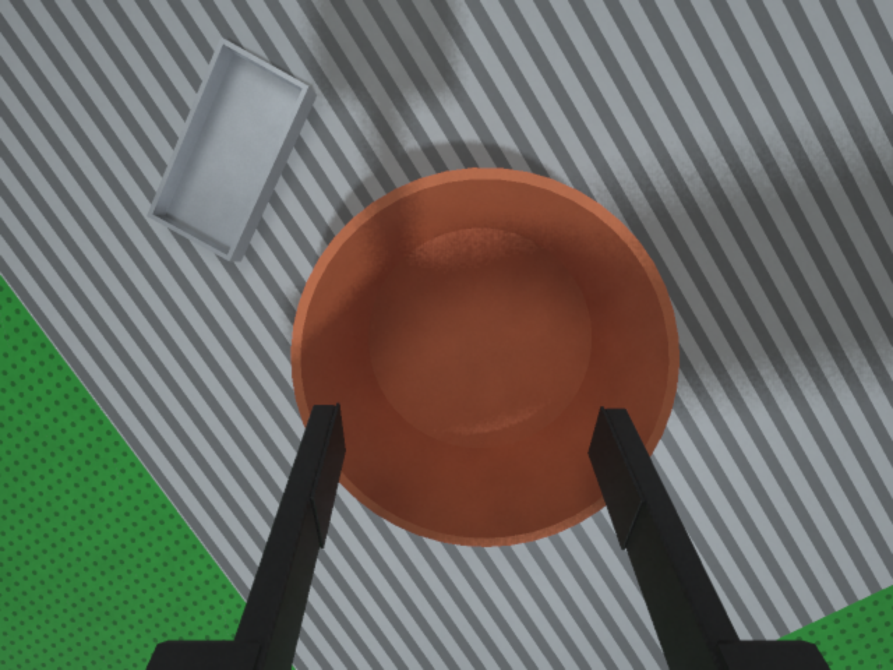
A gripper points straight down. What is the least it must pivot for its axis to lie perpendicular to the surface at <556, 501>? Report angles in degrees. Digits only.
78
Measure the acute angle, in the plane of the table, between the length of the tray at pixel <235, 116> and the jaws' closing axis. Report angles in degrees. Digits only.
63
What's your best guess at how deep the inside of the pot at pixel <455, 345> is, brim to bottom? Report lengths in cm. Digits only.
5.1
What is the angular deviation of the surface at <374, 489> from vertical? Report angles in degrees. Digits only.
12
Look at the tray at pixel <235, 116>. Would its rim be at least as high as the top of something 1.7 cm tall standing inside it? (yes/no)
No
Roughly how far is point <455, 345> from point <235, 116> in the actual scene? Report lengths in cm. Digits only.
13.1
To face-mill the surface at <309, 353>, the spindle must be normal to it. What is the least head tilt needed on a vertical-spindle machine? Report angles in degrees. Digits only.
79
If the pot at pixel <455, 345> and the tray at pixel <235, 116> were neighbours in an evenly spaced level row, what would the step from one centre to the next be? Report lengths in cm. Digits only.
12.7
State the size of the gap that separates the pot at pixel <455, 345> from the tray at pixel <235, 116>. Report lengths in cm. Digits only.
5.3
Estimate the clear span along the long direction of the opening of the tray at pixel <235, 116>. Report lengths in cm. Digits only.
7.2
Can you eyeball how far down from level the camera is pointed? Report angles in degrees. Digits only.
80
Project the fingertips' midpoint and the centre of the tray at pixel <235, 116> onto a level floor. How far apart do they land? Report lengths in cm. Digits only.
13.2
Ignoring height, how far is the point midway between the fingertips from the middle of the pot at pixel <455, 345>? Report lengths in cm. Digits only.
1.3
